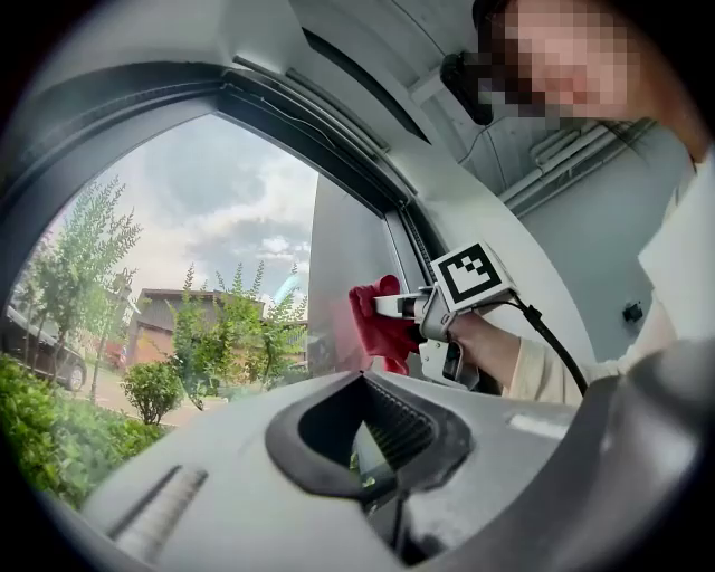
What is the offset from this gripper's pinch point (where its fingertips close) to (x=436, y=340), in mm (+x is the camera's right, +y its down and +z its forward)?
(82, 10, 73)

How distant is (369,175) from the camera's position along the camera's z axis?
0.46 meters

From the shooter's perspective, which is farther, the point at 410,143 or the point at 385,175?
the point at 410,143

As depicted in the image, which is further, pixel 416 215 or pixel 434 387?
pixel 416 215

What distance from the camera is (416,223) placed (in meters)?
0.53

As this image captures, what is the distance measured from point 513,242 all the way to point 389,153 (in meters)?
0.92

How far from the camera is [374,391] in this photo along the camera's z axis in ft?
0.30

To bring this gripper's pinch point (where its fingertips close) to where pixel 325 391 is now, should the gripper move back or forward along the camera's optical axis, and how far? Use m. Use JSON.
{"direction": "back", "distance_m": 0.030}

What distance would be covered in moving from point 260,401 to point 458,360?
0.20 metres

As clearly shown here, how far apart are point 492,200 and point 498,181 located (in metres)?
1.90

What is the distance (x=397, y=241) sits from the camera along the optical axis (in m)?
0.53

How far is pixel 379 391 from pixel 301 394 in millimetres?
43

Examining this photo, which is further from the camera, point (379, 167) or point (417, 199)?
point (417, 199)

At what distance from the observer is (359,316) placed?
255 millimetres

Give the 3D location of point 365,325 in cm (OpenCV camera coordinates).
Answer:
(1.0, 6.1, 25.2)

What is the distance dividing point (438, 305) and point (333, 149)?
18.27 inches

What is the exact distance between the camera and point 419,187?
0.63 metres

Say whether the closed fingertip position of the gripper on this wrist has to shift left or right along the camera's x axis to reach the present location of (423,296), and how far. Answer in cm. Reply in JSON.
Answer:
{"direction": "right", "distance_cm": 7.0}

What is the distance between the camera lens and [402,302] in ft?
0.70

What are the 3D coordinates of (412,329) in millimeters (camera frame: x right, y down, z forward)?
(85, 69, 257)

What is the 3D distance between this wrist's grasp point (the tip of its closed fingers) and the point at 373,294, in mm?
169

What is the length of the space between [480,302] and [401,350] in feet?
0.48

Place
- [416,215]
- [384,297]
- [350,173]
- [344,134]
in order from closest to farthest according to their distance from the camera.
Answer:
1. [384,297]
2. [344,134]
3. [350,173]
4. [416,215]

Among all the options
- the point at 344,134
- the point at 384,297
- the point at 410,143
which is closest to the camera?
the point at 384,297

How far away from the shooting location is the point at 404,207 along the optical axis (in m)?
0.57

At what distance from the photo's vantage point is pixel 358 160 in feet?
1.40

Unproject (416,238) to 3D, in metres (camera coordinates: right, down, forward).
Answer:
(0.175, -0.146, 0.494)
